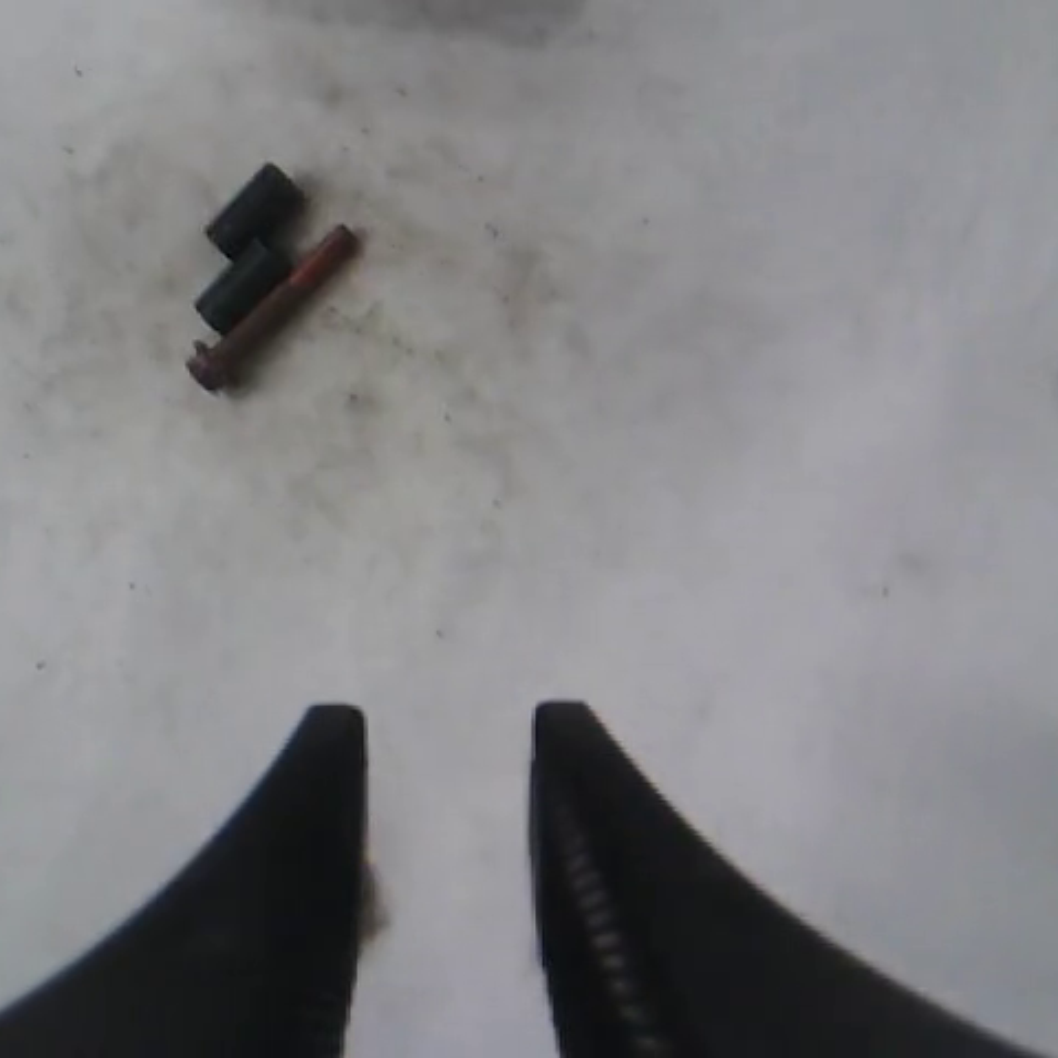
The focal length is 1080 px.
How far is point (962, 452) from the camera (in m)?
0.29
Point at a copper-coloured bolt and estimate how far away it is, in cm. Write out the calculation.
Position in the image: (219, 364)
Endpoints: (196, 380), (358, 247)
Span in the image = √((358 - 196)² + (380 - 247)²) = 210 px
Actual span ≈ 7.3 cm
Depth = focal length · actual span / span in the image = 1080 · 7.3 / 210 = 37.5 cm
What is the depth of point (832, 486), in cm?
30.3
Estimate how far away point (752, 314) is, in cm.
32.0
